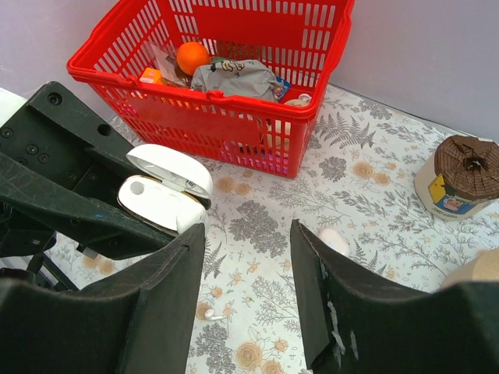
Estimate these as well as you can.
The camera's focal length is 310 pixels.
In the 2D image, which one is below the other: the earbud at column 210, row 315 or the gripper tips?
In the 2D image, the earbud at column 210, row 315 is below the gripper tips.
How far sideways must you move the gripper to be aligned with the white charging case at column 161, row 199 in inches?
Just about 1.9 inches left.
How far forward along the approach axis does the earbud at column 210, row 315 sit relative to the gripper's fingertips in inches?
It's 3.6 inches.
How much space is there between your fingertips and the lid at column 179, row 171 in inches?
Close to 1.8 inches.
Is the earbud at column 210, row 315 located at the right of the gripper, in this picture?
no
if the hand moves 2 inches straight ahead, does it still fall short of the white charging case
no
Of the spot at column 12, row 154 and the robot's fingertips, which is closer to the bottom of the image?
The robot's fingertips are nearer the bottom of the image than the spot at column 12, row 154.
